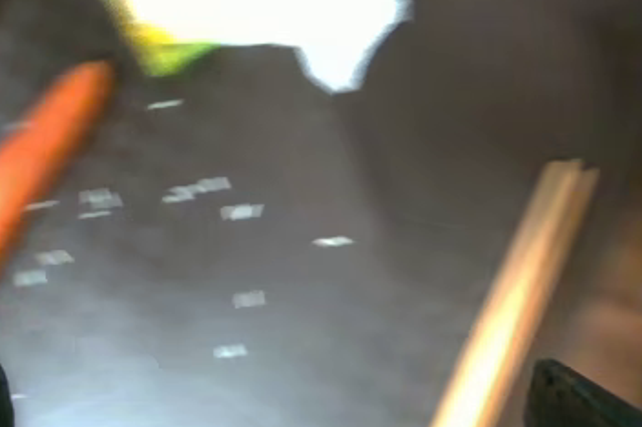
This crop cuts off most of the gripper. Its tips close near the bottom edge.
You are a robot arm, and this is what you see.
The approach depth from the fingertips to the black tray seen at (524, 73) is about 17.9cm.
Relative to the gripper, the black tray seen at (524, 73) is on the right.
